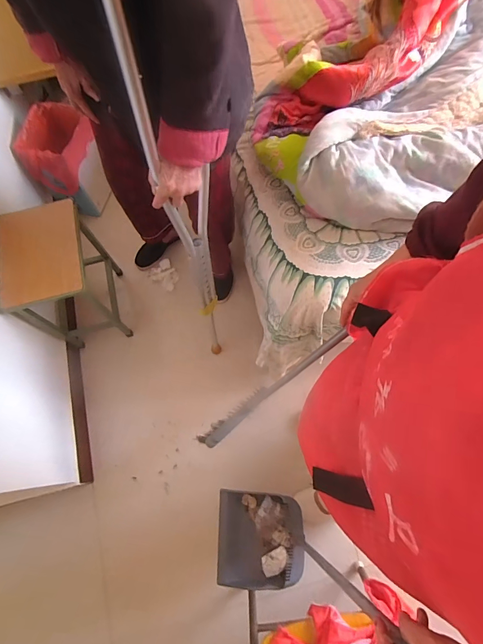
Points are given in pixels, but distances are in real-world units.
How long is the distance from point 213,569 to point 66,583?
0.639m

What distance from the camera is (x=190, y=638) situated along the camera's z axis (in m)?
1.080

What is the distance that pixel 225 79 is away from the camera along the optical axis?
0.540 metres

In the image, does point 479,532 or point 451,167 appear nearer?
point 479,532

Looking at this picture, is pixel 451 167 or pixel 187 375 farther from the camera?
pixel 187 375

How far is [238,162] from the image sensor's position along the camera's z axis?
1.038m

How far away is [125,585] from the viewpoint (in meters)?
1.105

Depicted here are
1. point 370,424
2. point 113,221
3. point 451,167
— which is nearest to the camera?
point 370,424

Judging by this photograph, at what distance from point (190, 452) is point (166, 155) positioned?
3.158 ft

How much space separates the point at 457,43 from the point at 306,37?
44.6cm

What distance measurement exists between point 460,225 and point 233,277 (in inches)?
39.59

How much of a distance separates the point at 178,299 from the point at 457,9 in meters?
1.217

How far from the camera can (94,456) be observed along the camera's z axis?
3.897 feet

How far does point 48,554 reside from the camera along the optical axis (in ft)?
4.314

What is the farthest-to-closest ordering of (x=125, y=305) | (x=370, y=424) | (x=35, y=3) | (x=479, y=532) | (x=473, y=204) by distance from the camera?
(x=125, y=305) > (x=35, y=3) > (x=473, y=204) > (x=370, y=424) > (x=479, y=532)

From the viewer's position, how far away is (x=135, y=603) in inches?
43.37

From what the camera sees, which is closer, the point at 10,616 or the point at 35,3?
the point at 35,3

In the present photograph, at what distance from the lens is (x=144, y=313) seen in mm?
1396

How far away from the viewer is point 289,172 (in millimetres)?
872

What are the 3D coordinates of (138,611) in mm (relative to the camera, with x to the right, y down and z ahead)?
(-325, 914, 1098)

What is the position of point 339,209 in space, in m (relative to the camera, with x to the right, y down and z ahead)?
(0.232, -0.267, 0.835)

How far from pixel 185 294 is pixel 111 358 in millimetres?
380

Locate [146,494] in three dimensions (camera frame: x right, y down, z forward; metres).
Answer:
(-0.316, 0.574, 1.161)
